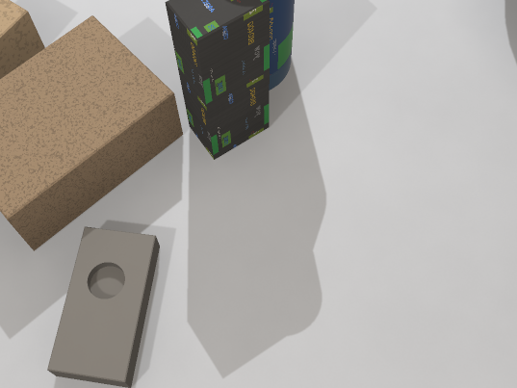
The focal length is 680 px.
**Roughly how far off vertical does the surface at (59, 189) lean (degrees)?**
0 deg

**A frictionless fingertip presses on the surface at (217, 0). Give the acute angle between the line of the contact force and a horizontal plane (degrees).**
90 deg

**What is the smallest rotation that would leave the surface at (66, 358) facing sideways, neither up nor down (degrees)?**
90 deg

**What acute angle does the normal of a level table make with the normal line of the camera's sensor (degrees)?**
25 deg

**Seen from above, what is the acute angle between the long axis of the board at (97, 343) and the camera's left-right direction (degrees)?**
83 deg

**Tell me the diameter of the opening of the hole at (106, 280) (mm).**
18 mm

